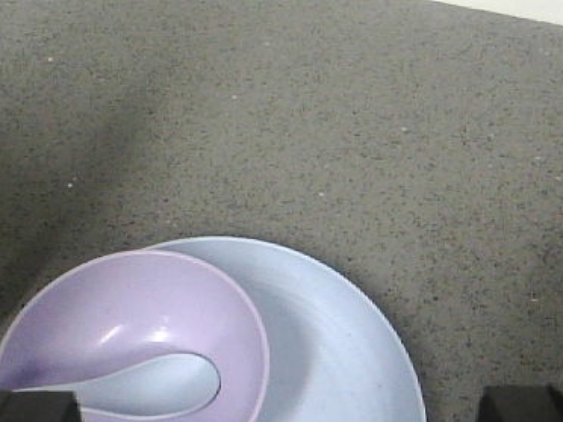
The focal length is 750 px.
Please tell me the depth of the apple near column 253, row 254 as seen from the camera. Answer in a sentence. I can't tell, because I don't see any apple.
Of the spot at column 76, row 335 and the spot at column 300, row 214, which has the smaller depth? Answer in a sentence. The spot at column 76, row 335 is closer to the camera.
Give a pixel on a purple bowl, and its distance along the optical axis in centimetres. column 135, row 357, 40.5 cm
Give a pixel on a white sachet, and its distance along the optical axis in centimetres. This image doesn't seem to have a white sachet in it.
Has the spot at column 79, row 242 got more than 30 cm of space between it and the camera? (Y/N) Y
